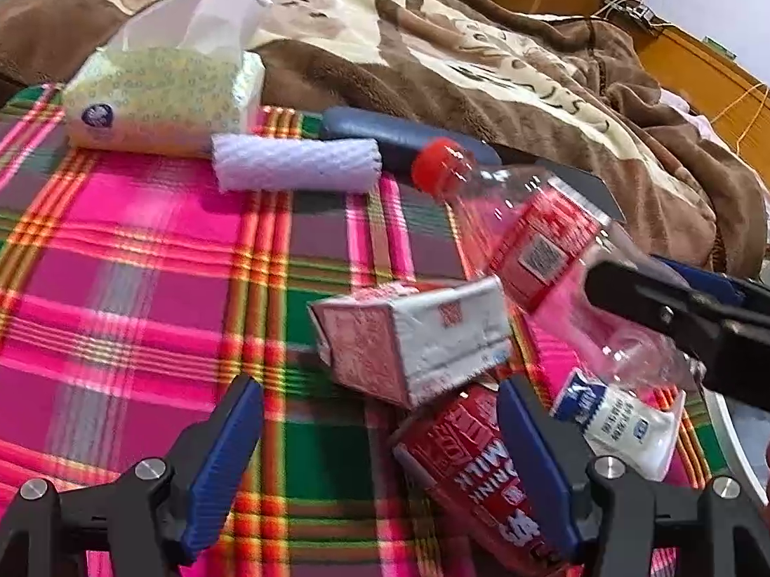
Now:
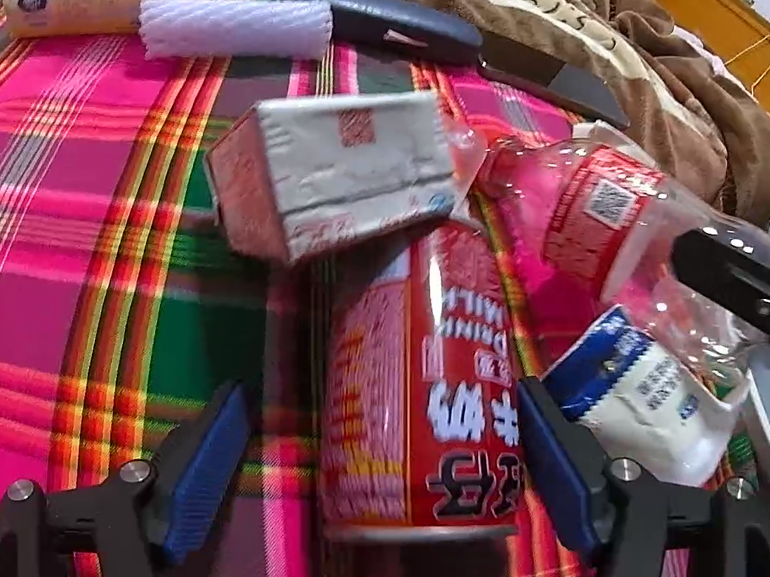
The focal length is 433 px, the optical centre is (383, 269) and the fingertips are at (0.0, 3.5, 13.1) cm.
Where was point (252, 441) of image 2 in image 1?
[369, 524]
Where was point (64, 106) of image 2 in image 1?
[150, 235]
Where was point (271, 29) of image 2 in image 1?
[332, 170]
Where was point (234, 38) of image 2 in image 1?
[299, 177]
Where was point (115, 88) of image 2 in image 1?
[197, 221]
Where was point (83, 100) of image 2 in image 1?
[169, 231]
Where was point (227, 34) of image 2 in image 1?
[294, 174]
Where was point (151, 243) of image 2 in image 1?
[266, 376]
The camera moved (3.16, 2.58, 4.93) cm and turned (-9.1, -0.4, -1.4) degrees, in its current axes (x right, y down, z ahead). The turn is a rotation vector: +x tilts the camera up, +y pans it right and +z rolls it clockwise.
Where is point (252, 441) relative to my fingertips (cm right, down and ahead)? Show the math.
In image 1: (369, 524)
Lens distortion: too large to triangulate
Estimated depth ≈ 11.5 cm
Right of the camera ≈ -3.8 cm
Down from the camera ≈ 5.0 cm
From the fingertips = (right, down, depth) − fingertips = (-3.8, 5.0, 11.5) − (0.0, 3.5, 13.1) = (-3.8, 1.5, -1.6) cm
If I closed now, would that point be between the fingertips? maybe
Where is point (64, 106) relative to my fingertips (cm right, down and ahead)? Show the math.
In image 1: (150, 235)
Lens distortion: too large to triangulate
Estimated depth ≈ 15.9 cm
Right of the camera ≈ -15.8 cm
Down from the camera ≈ -8.1 cm
From the fingertips = (right, down, depth) − fingertips = (-15.8, -8.1, 15.9) − (0.0, 3.5, 13.1) = (-15.8, -11.6, 2.8) cm
If I closed now, would that point be between the fingertips? no
